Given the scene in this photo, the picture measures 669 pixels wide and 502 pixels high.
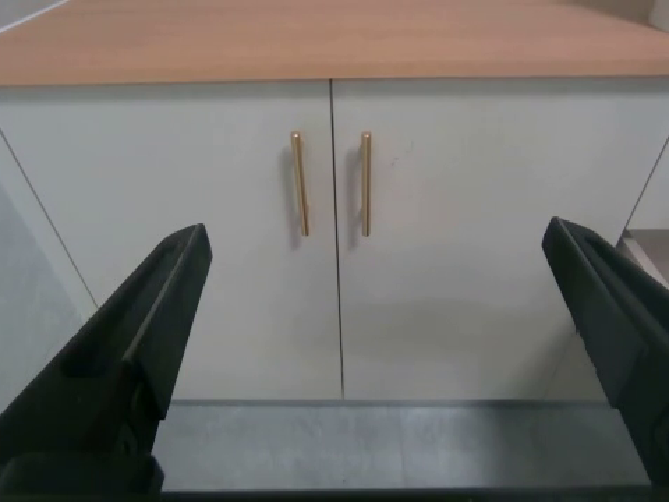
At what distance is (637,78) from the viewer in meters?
0.48

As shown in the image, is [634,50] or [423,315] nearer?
[634,50]

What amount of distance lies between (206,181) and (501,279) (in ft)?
1.47

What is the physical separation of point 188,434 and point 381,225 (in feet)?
2.21

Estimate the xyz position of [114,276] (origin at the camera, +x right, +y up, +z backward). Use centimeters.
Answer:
(-33.8, -4.0, -70.0)

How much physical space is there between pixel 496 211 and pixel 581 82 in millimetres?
182

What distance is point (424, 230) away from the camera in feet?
2.06

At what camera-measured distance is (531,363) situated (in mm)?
820

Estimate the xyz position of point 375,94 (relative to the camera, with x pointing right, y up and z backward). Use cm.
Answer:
(4.5, 17.2, -50.0)

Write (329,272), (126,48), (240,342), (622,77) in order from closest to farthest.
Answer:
(622,77) → (126,48) → (329,272) → (240,342)

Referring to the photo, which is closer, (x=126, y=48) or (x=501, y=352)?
(x=126, y=48)

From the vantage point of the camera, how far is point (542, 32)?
22.43 inches

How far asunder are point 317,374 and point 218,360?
0.609 feet

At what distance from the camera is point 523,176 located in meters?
0.56

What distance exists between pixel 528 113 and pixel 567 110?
4.4 centimetres

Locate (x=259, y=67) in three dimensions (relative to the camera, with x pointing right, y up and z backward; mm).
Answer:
(-79, 192, -480)

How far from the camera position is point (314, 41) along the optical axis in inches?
21.48

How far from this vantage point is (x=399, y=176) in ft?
1.87

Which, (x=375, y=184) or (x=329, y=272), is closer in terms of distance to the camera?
(x=375, y=184)

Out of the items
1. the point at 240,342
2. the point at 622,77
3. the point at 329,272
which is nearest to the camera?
the point at 622,77

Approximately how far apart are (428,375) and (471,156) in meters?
0.47

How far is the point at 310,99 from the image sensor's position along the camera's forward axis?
0.51 metres

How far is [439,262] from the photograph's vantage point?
66.6 centimetres
